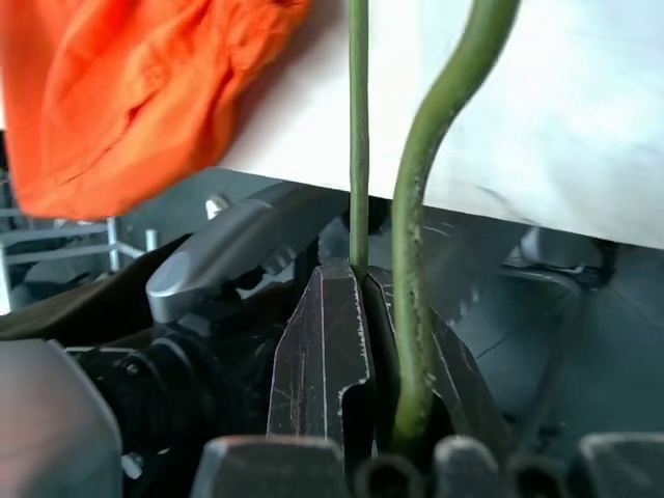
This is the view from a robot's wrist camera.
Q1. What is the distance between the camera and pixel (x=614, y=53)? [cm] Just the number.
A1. 12.2

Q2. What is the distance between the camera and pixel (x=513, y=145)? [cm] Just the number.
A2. 14.7

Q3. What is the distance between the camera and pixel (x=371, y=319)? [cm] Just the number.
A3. 7.3

